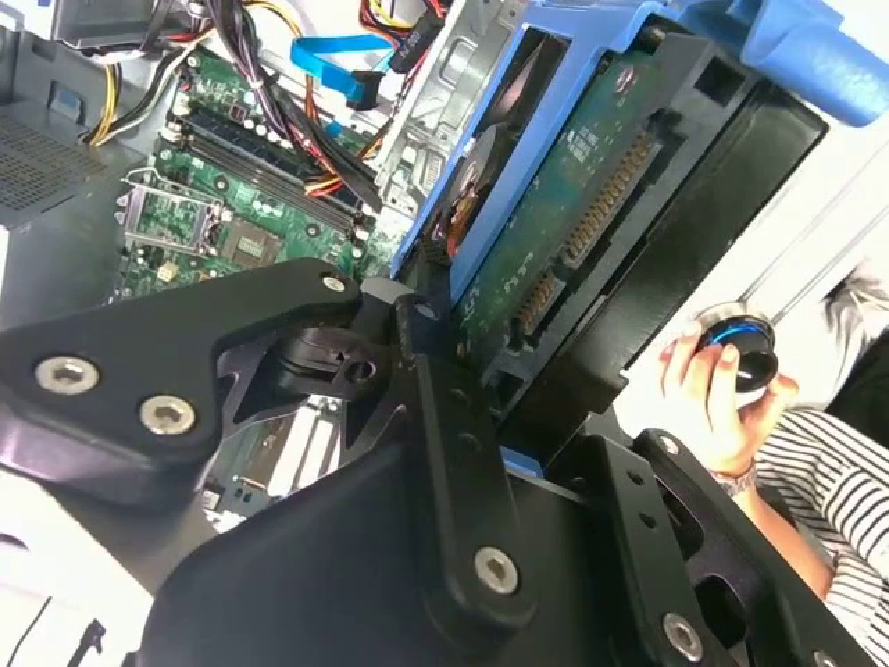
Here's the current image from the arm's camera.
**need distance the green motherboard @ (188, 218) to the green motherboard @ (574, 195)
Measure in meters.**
0.410 m

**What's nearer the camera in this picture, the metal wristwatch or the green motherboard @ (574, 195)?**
the green motherboard

